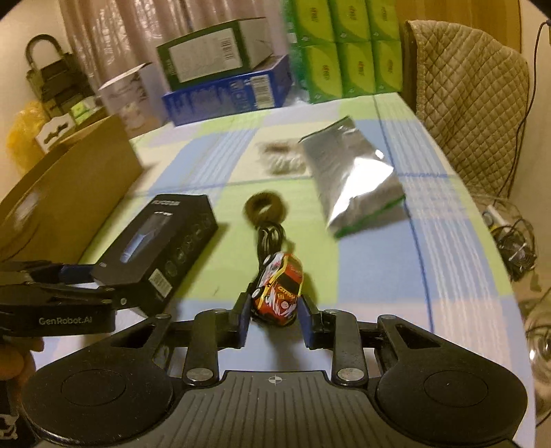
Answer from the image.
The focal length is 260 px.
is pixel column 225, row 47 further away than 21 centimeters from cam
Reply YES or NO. YES
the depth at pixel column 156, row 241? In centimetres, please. 21.6 centimeters
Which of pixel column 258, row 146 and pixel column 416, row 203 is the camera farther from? pixel column 258, row 146
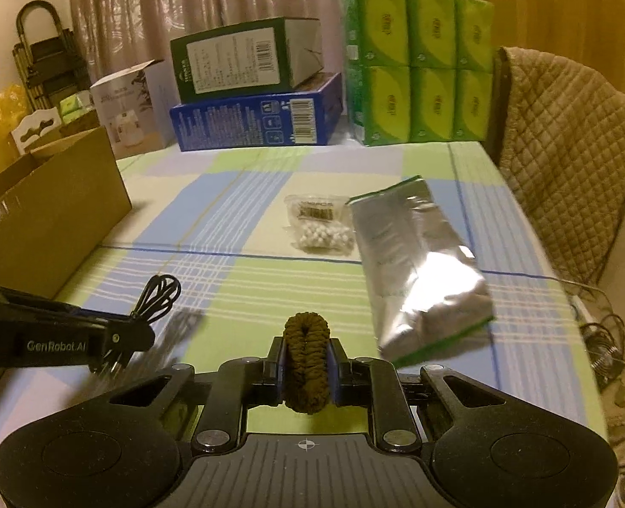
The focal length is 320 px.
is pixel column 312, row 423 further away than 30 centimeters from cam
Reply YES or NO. NO
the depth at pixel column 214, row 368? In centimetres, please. 20.5 centimeters
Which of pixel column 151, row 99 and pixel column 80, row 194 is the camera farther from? pixel column 151, row 99
